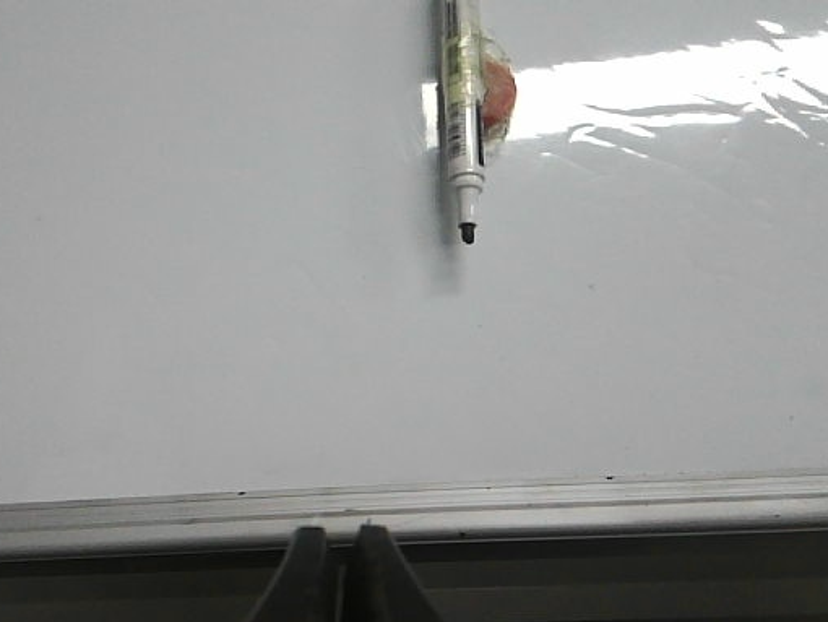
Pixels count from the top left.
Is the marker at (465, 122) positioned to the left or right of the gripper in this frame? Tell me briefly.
Right for the marker at (465, 122).
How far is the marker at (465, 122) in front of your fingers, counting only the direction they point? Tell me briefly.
22.5 centimetres from the fingertips.
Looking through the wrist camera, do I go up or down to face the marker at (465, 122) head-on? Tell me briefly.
Go up to aim at the marker at (465, 122).
